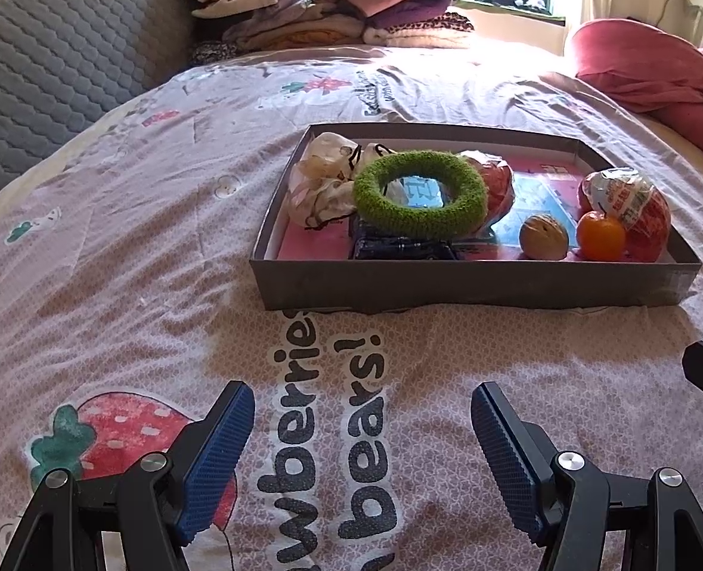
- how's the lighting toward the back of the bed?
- it's very bright back there, with sunlight washing out part of the bedding.
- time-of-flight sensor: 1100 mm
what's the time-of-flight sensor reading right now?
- 1100 mm
- i need the depth for the grey shallow box at x=468, y=290
Reply in plain English.
- Close to 18.5 centimeters.
- farther from camera: pixel x=454, y=483 or the walnut at x=544, y=238? Reply in plain English.
- The walnut at x=544, y=238, by depth.
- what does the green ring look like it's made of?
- fuzzy yarn or fabric
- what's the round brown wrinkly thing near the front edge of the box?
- a walnut
